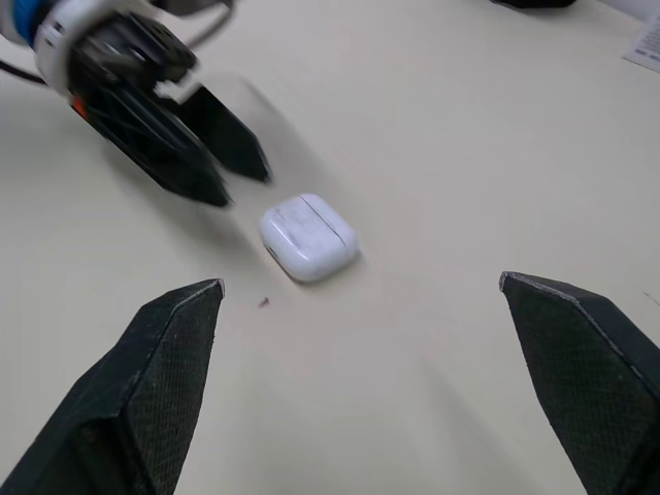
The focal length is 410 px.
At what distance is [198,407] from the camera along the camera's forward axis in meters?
0.08

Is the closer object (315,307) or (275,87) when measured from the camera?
(315,307)

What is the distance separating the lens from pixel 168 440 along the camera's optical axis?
0.220ft

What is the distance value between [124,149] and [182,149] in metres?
0.04

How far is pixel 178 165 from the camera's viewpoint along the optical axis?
20.4 cm

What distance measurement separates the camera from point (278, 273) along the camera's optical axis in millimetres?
213

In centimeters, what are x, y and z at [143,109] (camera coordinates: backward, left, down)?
(-19.4, 9.1, -6.7)

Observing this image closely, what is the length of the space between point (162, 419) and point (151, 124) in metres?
0.17

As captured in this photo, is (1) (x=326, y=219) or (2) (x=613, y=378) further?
(1) (x=326, y=219)

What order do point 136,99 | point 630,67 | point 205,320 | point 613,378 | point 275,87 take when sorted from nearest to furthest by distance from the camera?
point 613,378, point 205,320, point 136,99, point 275,87, point 630,67

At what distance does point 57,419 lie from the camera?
0.06m

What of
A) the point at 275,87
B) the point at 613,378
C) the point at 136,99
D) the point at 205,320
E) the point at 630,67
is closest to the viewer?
the point at 613,378

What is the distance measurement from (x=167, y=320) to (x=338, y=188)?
0.637 ft

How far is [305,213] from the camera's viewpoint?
0.23m

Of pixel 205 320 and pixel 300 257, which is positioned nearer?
pixel 205 320

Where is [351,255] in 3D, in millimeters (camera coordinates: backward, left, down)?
(-222, -11, 4)

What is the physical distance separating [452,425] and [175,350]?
4.27 inches

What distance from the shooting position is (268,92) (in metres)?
0.32

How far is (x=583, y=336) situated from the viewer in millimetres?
70

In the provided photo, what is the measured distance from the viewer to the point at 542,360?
0.08m

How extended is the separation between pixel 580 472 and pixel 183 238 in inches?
7.75

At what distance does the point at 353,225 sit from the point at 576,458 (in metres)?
0.18

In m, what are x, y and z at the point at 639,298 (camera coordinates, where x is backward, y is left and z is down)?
(-0.225, -0.176, 0.028)
